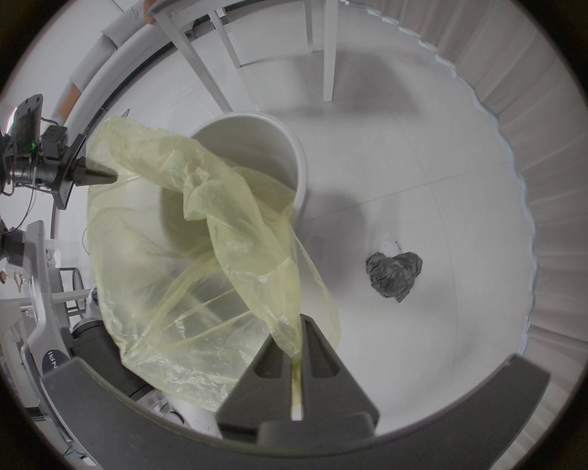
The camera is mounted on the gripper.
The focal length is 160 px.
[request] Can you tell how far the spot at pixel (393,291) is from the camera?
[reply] approx. 240 millimetres
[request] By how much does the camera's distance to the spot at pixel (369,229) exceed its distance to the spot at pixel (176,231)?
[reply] approx. 207 millimetres
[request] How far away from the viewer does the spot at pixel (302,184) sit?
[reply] approx. 164 millimetres
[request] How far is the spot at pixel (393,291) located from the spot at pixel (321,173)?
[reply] approx. 333 millimetres
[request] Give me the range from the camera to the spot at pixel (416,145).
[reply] approx. 383 millimetres
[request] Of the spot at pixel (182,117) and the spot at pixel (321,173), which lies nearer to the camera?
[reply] the spot at pixel (321,173)
